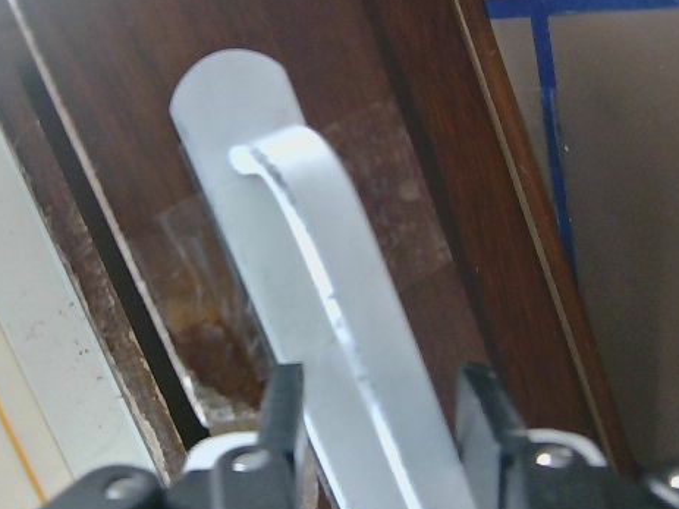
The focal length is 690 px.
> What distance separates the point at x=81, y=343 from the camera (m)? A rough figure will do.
0.25 m
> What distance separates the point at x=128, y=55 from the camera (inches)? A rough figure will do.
6 in
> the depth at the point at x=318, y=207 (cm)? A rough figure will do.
13 cm
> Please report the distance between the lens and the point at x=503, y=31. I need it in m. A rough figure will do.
0.29 m
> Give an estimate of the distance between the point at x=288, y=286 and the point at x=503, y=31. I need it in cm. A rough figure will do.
19 cm
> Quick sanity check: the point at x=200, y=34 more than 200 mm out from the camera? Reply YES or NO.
NO
